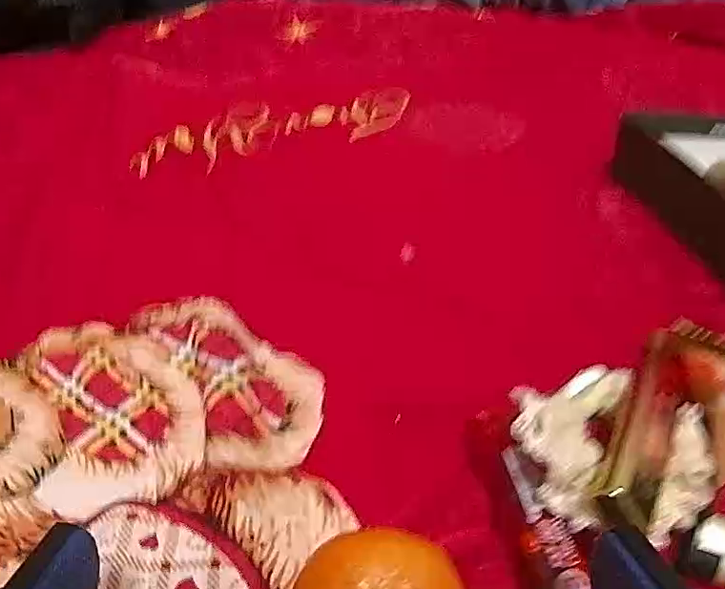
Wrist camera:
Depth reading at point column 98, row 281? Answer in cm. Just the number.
21.9
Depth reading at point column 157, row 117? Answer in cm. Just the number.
34.7
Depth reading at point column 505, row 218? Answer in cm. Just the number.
26.9
